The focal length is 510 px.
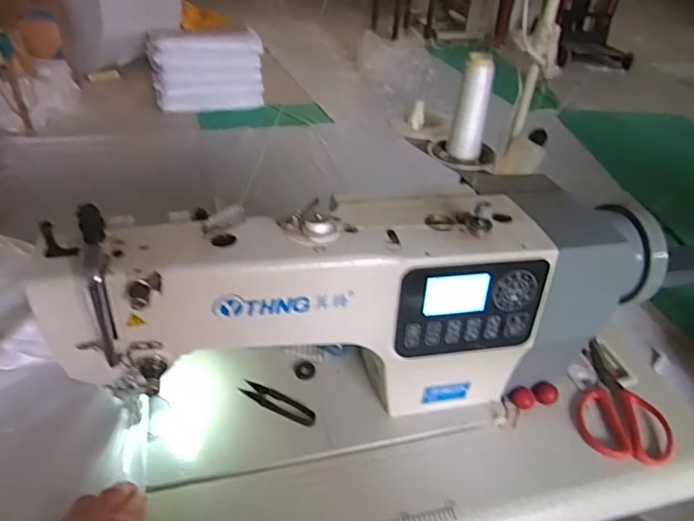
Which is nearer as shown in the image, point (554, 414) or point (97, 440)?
point (97, 440)

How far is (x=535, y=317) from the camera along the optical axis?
51.9cm

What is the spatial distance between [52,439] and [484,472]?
43.1 cm

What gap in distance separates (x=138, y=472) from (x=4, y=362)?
0.594 feet

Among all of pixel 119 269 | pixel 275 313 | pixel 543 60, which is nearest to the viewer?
pixel 119 269

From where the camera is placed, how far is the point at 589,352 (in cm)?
68.4

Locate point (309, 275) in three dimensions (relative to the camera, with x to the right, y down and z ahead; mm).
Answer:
(-32, 13, 437)

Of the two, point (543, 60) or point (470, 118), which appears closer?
point (543, 60)

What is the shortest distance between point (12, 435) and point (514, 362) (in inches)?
19.99

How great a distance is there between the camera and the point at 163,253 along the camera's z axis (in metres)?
0.424

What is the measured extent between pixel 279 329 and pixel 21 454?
26.2 centimetres

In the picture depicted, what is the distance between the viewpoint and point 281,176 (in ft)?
8.261

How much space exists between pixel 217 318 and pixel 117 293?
8.3 cm

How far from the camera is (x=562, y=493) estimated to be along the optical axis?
52.4cm

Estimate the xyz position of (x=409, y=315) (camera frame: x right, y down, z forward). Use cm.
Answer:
(5.9, 5.2, 48.2)

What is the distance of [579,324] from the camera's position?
0.579 m

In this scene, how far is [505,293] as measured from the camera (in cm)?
49.1

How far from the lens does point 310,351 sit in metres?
0.637

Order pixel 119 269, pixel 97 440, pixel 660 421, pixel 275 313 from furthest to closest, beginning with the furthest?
1. pixel 660 421
2. pixel 97 440
3. pixel 275 313
4. pixel 119 269

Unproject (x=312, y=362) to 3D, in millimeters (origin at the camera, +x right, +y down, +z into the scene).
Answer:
(-43, 126, 635)

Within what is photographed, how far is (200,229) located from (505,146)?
562 mm

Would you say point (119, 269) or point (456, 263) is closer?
point (119, 269)

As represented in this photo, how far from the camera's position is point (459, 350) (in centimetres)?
51.8
